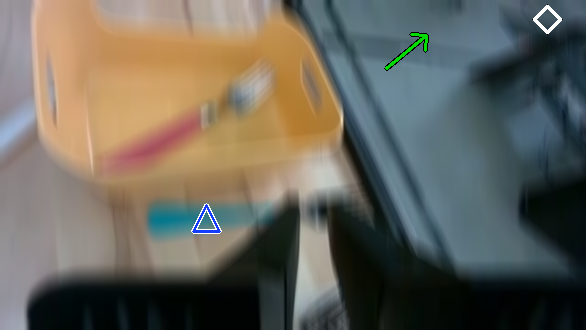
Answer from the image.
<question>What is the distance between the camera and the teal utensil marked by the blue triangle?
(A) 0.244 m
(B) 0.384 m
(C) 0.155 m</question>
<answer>(A) 0.244 m</answer>
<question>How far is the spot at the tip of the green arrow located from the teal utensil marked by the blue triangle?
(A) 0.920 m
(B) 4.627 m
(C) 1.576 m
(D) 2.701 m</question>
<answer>(D) 2.701 m</answer>
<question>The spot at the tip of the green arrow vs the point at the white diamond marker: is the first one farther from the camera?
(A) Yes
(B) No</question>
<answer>(B) No</answer>
